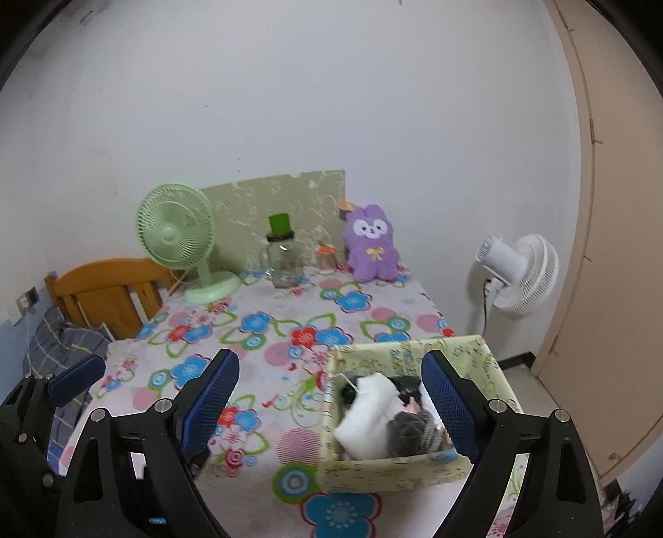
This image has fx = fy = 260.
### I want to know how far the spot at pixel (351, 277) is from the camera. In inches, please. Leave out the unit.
27.1

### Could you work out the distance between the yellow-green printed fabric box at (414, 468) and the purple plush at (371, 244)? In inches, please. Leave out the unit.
21.4

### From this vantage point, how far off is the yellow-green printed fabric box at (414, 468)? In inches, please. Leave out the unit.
6.3

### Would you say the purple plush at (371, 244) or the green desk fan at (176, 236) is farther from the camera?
purple plush

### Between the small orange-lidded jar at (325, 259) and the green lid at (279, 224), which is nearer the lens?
green lid

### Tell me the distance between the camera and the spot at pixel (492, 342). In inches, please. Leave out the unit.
39.4

